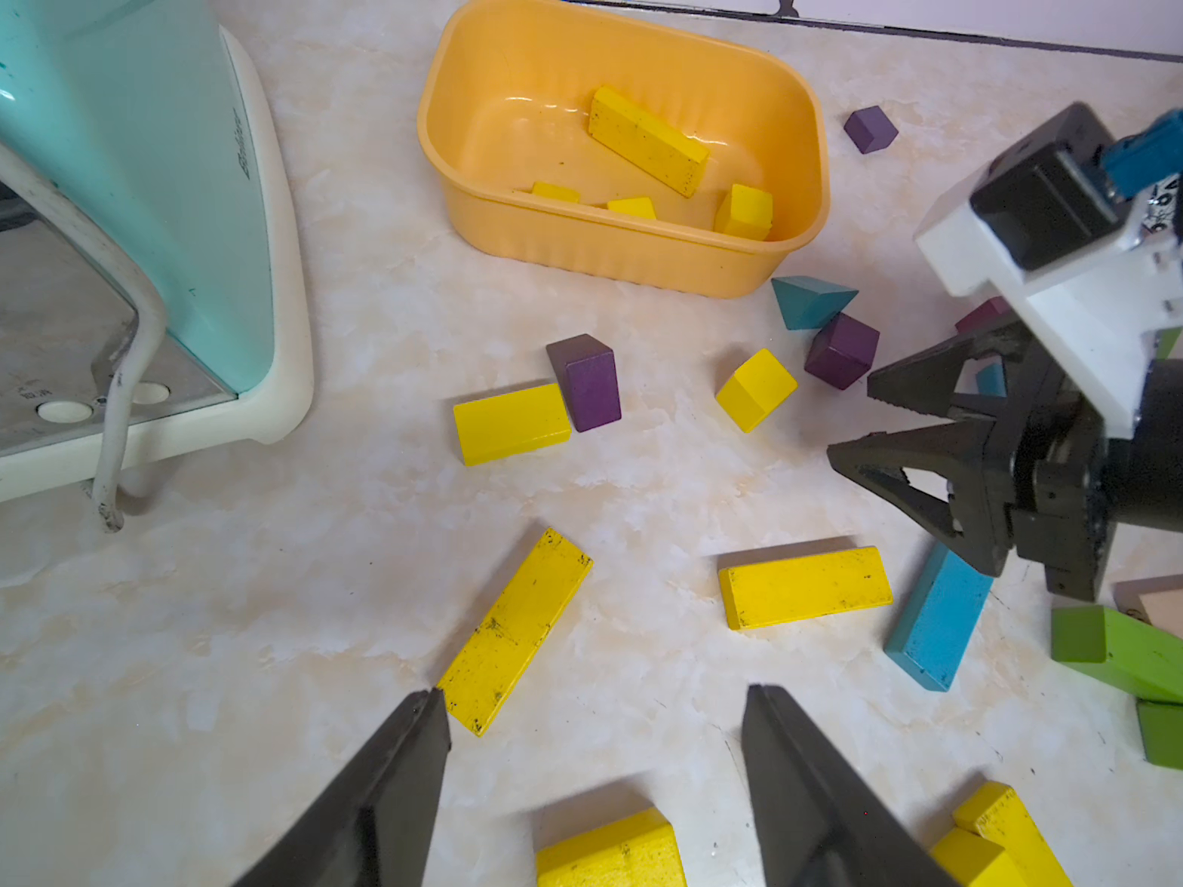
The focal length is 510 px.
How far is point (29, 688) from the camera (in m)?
0.219
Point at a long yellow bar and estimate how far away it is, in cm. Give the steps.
Location: (514, 630)
Endpoints: (486, 614), (539, 648)
Apparent size = √((539 − 486)² + (648 − 614)²) = 63 px
True size ≈ 2.9 cm
Depth = focal length × true size / apparent size = 510 × 2.9 / 63 = 23.5 cm
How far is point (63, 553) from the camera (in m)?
0.238
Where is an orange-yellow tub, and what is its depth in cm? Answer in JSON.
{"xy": [606, 251], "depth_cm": 30.5}
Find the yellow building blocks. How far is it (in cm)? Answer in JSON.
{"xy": [648, 142], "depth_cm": 35.4}
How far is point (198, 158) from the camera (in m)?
0.206
